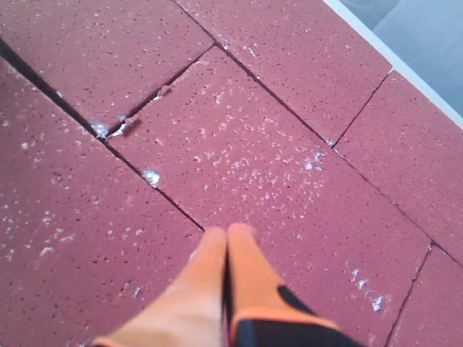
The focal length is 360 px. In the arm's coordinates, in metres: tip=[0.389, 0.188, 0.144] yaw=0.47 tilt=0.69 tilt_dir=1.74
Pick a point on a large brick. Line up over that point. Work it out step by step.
Large brick: pixel (232, 157)
Going straight down, the gripper lands at: (182, 258)
Gap right in the picture ≈ 0.034 m
Gap up in the picture ≈ 0.072 m
Picture right, in the arm's axes = (cos(yaw), sin(yaw)) = (cos(0.47), sin(0.47)) = (0.892, 0.453)
Picture up, in the arm's axes = (-sin(yaw), cos(yaw)) = (-0.453, 0.892)
Move = gap right · picture right + gap up · picture up = 0.034 · (0.892, 0.453) + 0.072 · (-0.453, 0.892) = (-0.002, 0.080) m
Goal = tip + move = (0.389, 0.188) + (-0.002, 0.080) = (0.387, 0.268) m
Distance to move = √((-0.002)² + 0.080²) = 0.080 m
Lined up before the move (within 0.02 m)? 0.080 ≥ 0.02, so no
